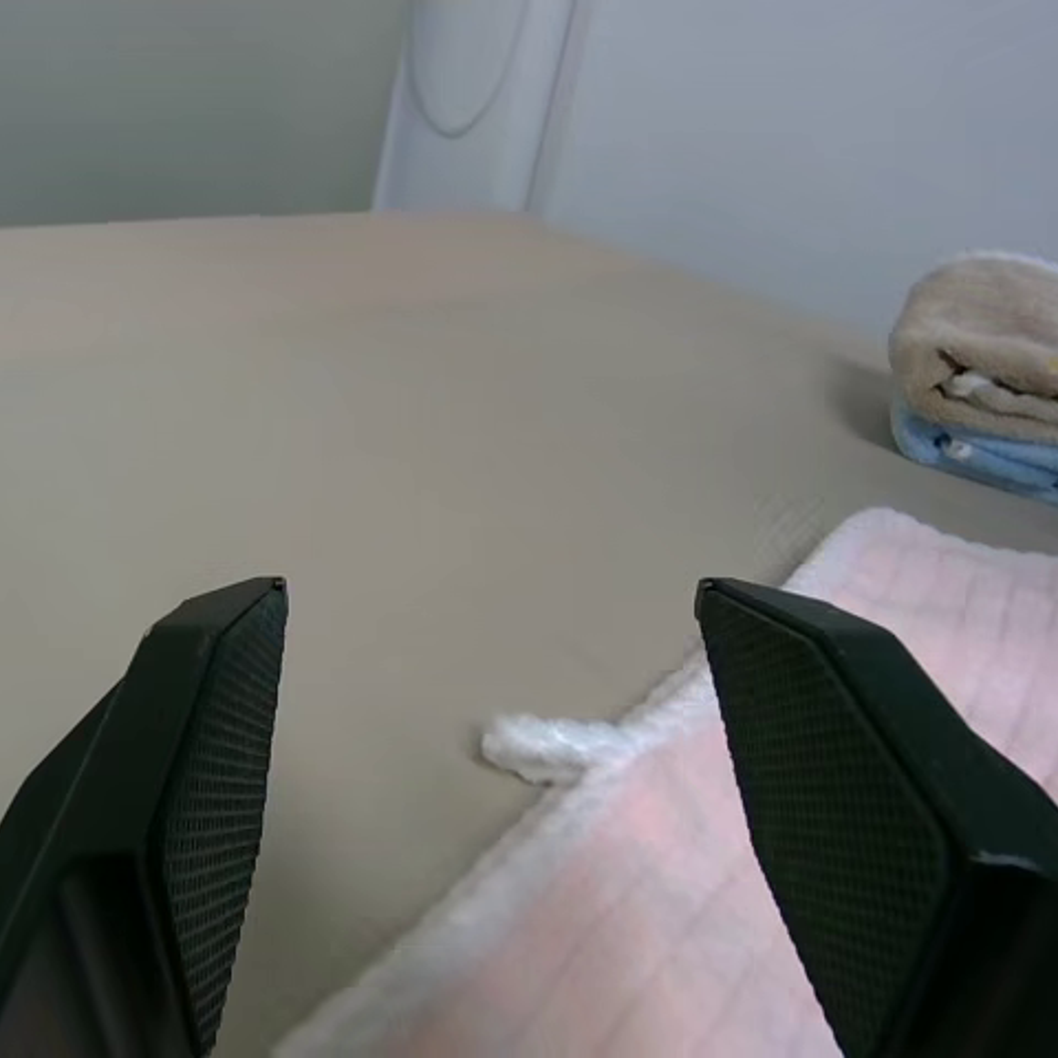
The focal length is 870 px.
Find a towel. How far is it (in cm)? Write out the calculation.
Position in the image: (1001, 331)
Opposite edges: (991, 435), (1021, 257)
Apparent size = sqrt((1021 - 991)^2 + (435 - 257)^2) = 181 px
True size: about 8.7 cm
Distance from the camera = focal length * true size / apparent size = 870 * 8.7 / 181 = 41.8 cm
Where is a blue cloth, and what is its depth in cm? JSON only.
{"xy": [1054, 474], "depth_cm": 43.7}
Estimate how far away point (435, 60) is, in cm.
96.2
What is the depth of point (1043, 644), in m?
0.28
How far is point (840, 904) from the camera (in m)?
0.07
